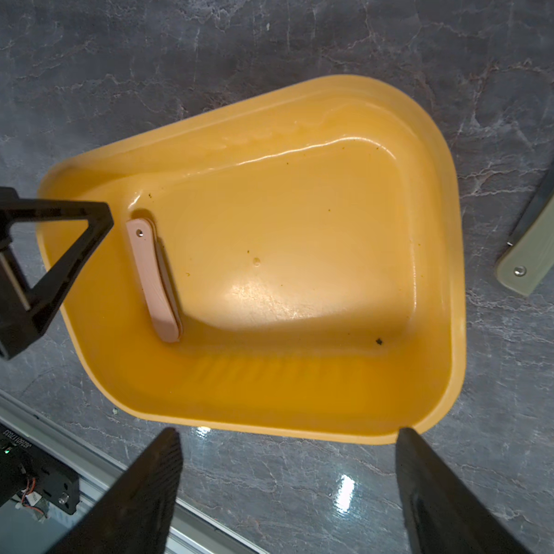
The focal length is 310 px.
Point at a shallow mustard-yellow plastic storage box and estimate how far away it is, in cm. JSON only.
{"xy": [297, 191], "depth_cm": 20.2}
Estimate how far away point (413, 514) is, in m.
0.08
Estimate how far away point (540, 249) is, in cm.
16.8
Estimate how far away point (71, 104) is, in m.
0.25
